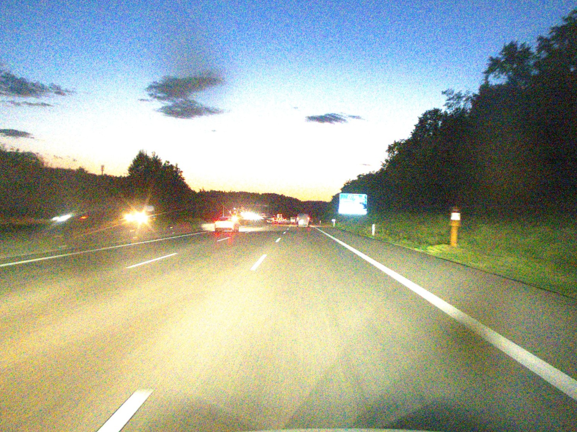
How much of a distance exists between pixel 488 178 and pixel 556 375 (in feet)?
98.4

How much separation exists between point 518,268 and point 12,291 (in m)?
12.5

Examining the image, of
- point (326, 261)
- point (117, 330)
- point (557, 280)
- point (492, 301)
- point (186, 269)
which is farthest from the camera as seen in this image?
point (326, 261)

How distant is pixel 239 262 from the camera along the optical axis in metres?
19.0

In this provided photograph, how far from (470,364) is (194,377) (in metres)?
2.82

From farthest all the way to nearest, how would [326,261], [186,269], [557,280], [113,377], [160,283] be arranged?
[326,261], [186,269], [557,280], [160,283], [113,377]

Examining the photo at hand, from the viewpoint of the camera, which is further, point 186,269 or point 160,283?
point 186,269

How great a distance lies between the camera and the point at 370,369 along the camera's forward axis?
18.9 ft

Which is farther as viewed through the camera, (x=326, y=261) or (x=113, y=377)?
(x=326, y=261)

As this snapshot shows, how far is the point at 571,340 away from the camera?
23.9ft

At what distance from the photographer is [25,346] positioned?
6.84m

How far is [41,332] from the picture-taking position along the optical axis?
757cm

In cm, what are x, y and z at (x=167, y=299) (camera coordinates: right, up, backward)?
(-215, -142, -1058)

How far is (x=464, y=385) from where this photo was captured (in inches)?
212

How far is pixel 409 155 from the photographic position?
57491mm

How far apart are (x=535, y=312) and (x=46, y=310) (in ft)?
25.3

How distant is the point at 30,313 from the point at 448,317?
629 cm

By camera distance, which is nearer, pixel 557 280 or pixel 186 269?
pixel 557 280

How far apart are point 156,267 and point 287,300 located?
7.11 meters

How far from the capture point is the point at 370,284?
13.1 m

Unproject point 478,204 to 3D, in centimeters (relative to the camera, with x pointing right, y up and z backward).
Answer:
(1277, 75, -3870)

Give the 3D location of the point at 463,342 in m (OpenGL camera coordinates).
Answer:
(2.15, -1.49, -7.11)

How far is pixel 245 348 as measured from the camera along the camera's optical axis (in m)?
6.77
